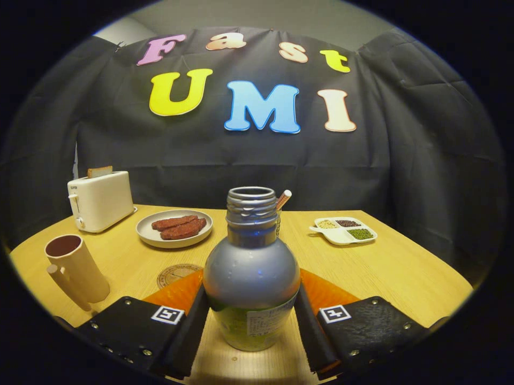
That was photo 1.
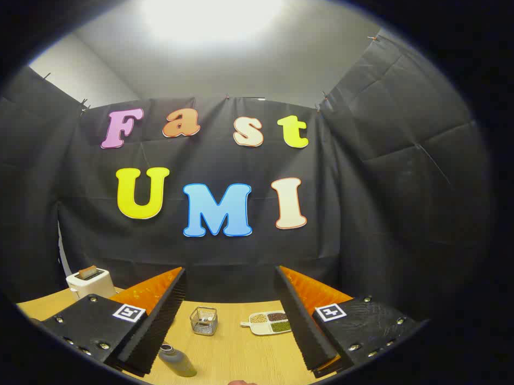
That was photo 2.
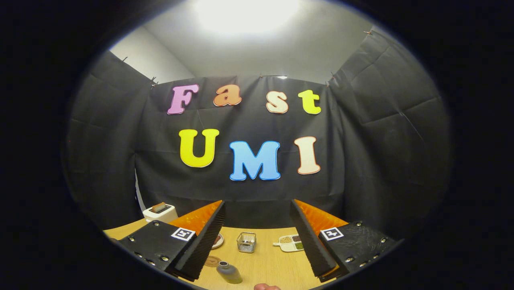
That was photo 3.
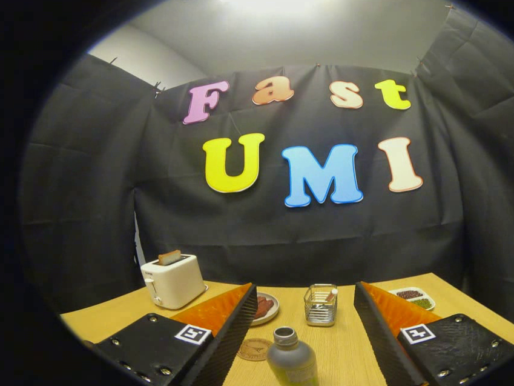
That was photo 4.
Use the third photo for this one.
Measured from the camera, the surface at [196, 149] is 83.6 centimetres away.
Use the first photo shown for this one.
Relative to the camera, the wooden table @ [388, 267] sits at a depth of 23.6 centimetres.
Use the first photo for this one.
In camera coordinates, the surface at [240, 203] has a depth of 8.6 centimetres.
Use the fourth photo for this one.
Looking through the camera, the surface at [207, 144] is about 97.7 centimetres away.
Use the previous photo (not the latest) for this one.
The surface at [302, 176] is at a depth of 80.8 centimetres.
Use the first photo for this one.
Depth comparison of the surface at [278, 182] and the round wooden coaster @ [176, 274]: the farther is the surface at [278, 182].
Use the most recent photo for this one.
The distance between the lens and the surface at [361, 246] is 66.0 centimetres.
